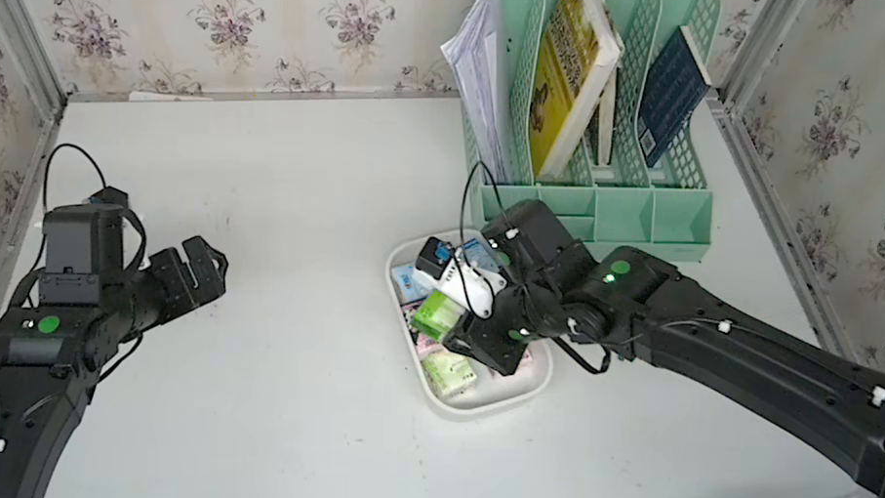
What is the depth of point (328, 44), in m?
1.20
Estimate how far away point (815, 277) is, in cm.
106.4
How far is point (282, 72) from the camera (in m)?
1.23
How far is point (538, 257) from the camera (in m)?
0.63
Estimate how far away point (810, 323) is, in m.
0.98
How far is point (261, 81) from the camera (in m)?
1.25
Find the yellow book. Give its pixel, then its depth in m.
(581, 48), 0.961 m
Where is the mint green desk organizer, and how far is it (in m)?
(613, 182), 1.122 m
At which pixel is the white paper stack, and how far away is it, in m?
(474, 49), 0.879 m
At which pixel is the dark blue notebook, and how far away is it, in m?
(676, 84), 1.061 m
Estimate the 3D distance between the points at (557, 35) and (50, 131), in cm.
86.8
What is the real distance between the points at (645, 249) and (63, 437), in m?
0.78
